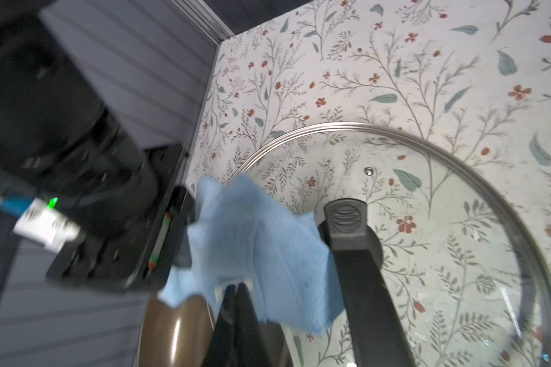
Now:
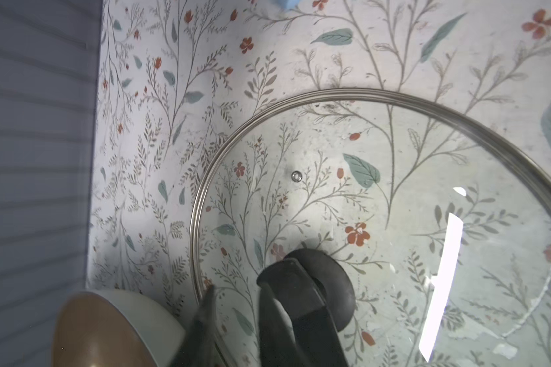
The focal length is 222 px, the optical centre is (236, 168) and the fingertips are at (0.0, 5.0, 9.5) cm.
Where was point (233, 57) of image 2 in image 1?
[310, 109]
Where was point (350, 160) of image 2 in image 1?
[399, 173]
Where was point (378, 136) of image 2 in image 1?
[418, 156]
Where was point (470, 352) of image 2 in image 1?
[504, 311]
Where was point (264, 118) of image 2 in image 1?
[332, 147]
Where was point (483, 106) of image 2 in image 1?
[490, 138]
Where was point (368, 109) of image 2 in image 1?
[410, 141]
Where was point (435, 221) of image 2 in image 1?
[465, 212]
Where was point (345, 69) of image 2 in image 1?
[393, 117]
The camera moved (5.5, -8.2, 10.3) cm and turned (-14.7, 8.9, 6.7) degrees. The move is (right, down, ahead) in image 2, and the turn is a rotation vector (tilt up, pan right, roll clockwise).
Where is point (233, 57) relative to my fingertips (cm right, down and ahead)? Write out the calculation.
Match in image 1: (310, 109)
Lens distortion: small
With the camera's turn undone = (310, 109) rotated by (14.7, -8.9, -6.7) degrees = (268, 39)
Parallax in x = 268 - 233 = 35 px
Pixels from centre = 268 - 236 = 32 px
Depth = (focal length * move right - pixels from centre * move ahead) / parallax = (222 * 5.5 - 32 * 10.3) / 35 = (1221 - 329.6) / 35 = 891.4 / 35 = 25.5 cm
Right of the camera ≈ -0.3 cm
Down from the camera ≈ -11.9 cm
Offset = (right, down, depth) - fingertips = (-0.3, -11.9, 25.5) - (0.0, 5.0, 9.5) = (-0.3, -16.9, 16.0) cm
Is that point where the fingertips would close? no
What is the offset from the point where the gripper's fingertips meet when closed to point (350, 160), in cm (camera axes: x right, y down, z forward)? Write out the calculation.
Match in image 1: (399, 173)
Lens distortion: small
With the camera's turn undone = (399, 173) rotated by (14.7, -8.9, -6.7) degrees = (352, 101)
Parallax in y = 101 - 160 = -59 px
Pixels from centre = 101 - 168 = -67 px
Depth = (focal length * move down - pixels from centre * move ahead) / parallax = (222 * (-8.2) - (-67) * 10.3) / (-59) = (-1820.4 - (-690.1)) / (-59) = -1130.3 / (-59) = 19.2 cm
Right of the camera = (x - centre x) * depth / focal length = (350 - 236) * 19.2 / 222 = 9.9 cm
Down from the camera = (y - centre y) * depth / focal length = (160 - 168) * 19.2 / 222 = -0.7 cm
Offset = (right, down, depth) - fingertips = (9.9, -0.7, 19.2) - (0.0, 5.0, 9.5) = (9.9, -5.7, 9.7) cm
Is that point where the fingertips would close? no
